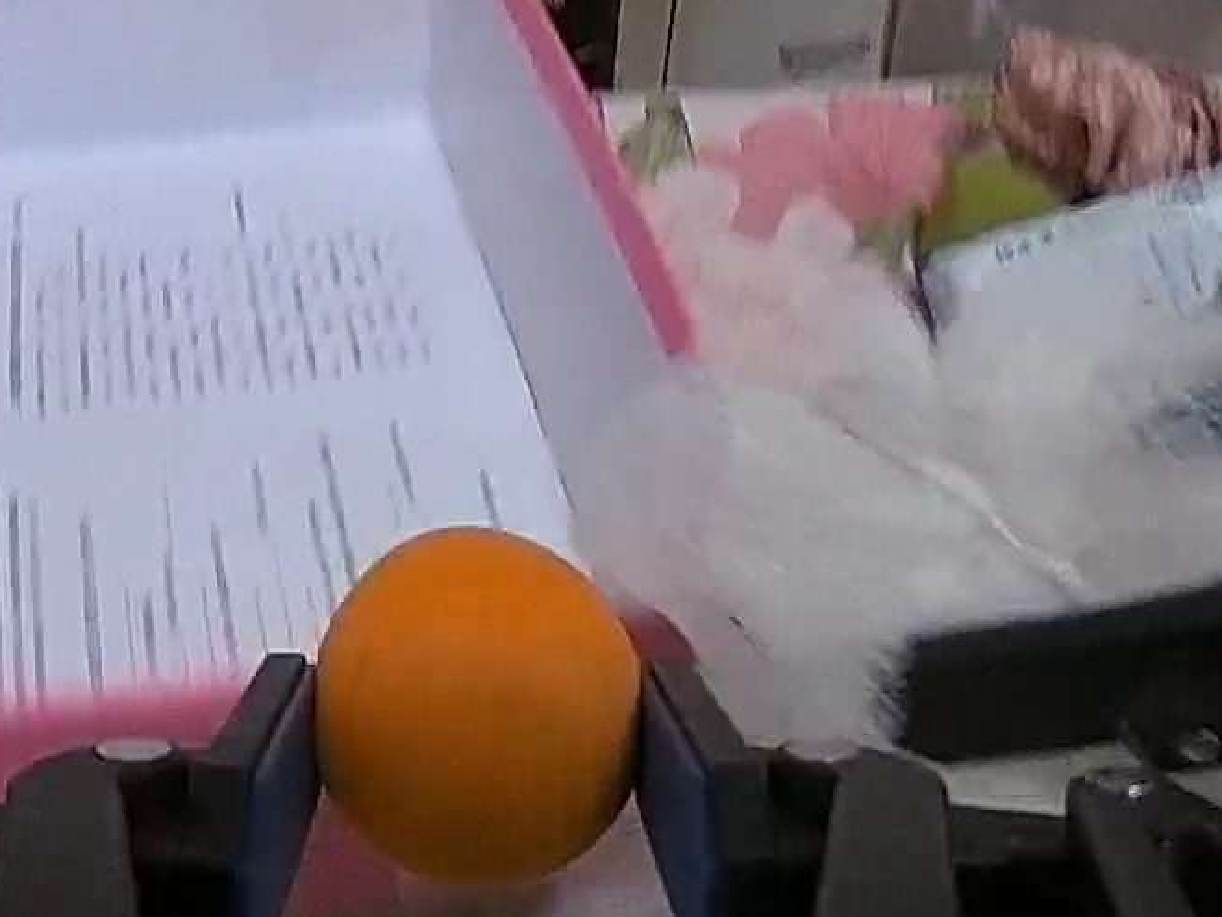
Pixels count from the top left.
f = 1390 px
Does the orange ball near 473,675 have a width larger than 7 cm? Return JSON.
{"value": false}
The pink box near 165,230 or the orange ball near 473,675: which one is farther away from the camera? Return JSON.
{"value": "pink box"}
